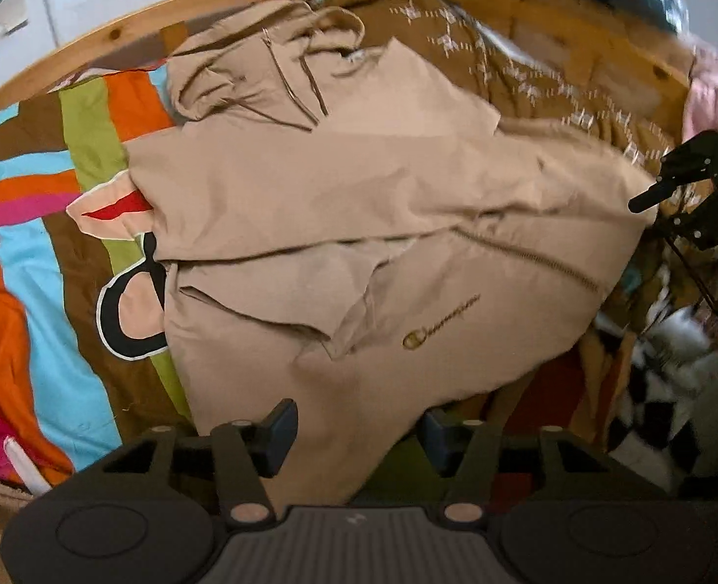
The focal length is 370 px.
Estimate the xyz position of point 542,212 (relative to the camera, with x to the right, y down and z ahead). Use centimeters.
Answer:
(17.7, -8.0, 32.0)

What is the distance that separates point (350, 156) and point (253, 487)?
34.8cm

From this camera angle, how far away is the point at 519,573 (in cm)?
3.9

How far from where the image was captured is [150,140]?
0.362 m

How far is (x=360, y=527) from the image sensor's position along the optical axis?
53 millimetres

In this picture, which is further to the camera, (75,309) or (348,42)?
(348,42)

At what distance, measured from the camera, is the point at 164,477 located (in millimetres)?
65

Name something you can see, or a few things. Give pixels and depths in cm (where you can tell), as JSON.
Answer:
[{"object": "beige zip hoodie", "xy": [354, 214], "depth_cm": 32.7}, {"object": "striped multicolour bedspread", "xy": [35, 254]}]

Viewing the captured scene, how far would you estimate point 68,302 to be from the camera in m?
0.254

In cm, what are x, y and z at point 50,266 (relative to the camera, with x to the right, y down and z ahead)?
(-29.4, -3.1, 25.6)

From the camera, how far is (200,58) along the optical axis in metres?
0.451

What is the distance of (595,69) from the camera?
19.02 inches

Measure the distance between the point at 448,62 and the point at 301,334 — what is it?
20.56 inches

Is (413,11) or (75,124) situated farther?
(413,11)

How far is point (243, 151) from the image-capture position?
14.41 inches

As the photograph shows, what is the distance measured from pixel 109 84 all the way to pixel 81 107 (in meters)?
0.075

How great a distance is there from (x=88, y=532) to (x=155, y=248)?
31.5cm

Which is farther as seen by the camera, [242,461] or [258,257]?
[258,257]
